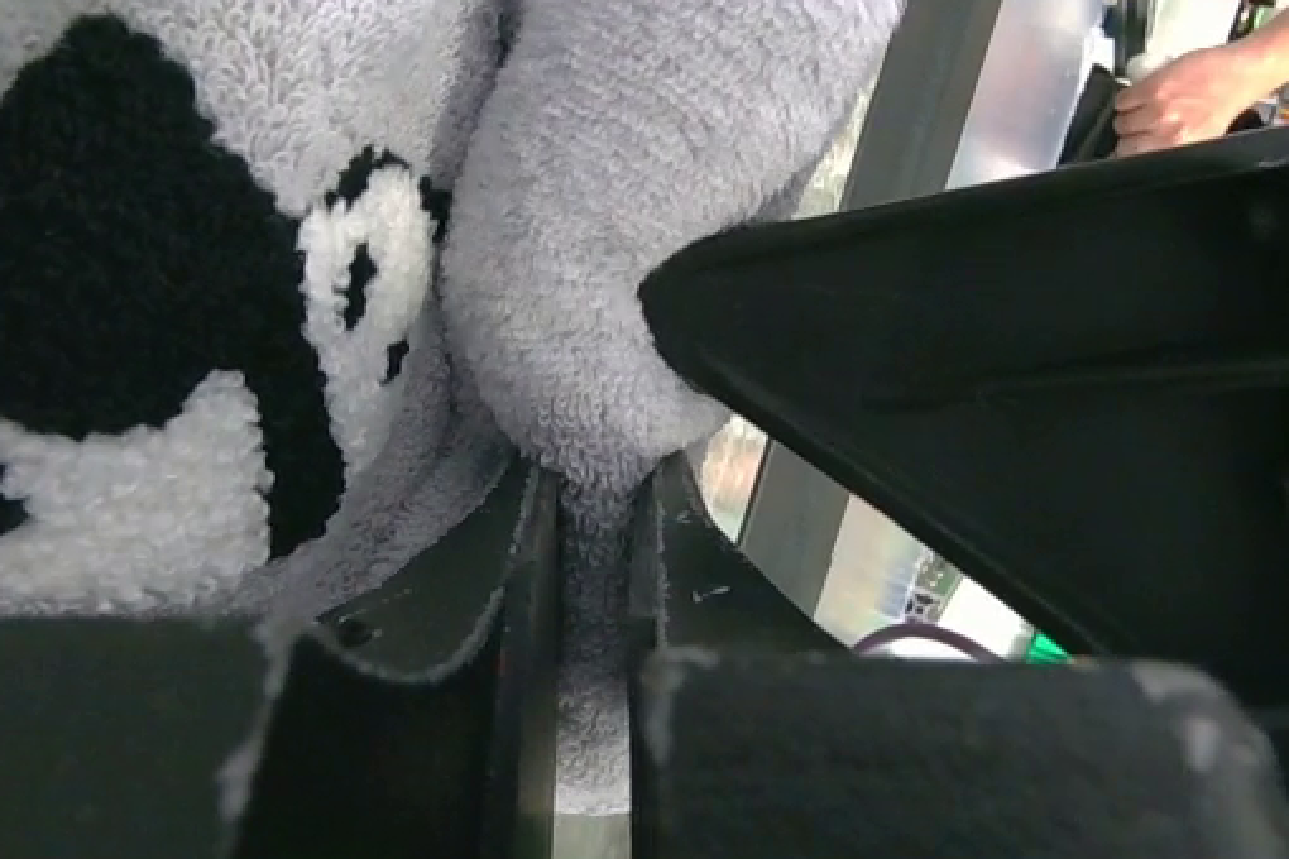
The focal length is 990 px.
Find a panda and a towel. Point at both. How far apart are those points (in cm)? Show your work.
Panda: pixel (165, 354), depth ~ 9.5 cm
Towel: pixel (294, 102), depth ~ 9.9 cm
Gap across the image ~ 2.8 cm
Depth gap = 9.9 - 9.5 = 0.4 cm
Distance = sqrt(gap across the image**2 + depth gap**2) = sqrt(2.8**2 + 0.4**2) = 2.8 cm
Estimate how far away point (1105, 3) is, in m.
0.734
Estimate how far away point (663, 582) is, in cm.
8.9
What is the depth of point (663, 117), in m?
0.124
